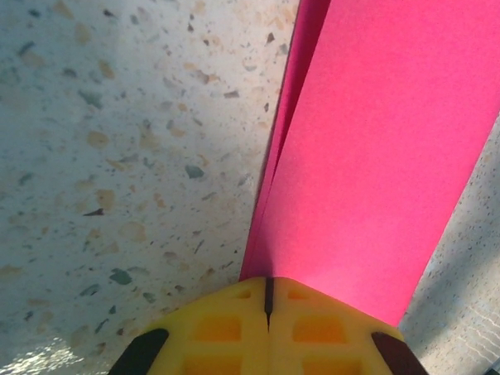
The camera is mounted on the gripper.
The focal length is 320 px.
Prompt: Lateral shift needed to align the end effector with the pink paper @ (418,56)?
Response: right 1.7 inches

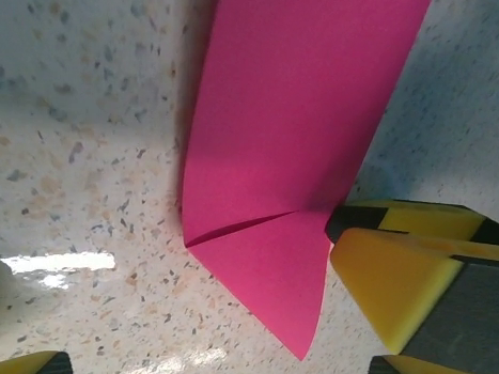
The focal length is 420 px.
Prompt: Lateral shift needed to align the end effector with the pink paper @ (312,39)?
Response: right 1.1 inches

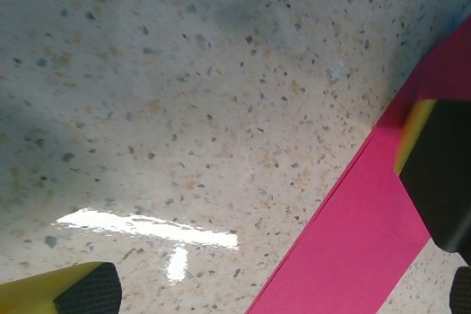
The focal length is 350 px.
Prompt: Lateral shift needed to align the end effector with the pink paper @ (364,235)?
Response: right 1.7 inches

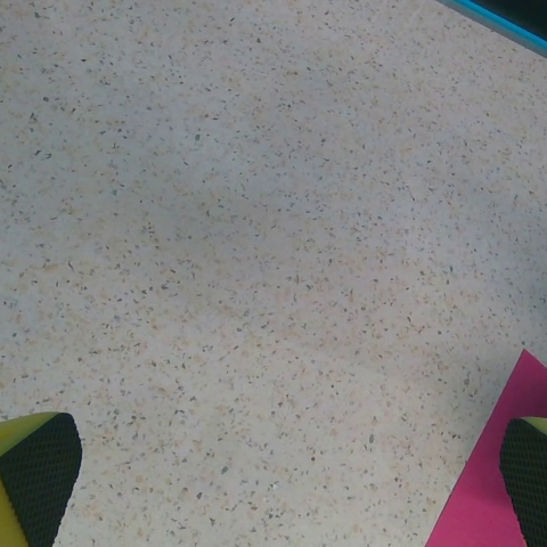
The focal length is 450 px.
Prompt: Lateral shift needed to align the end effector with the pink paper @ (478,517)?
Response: right 4.9 inches

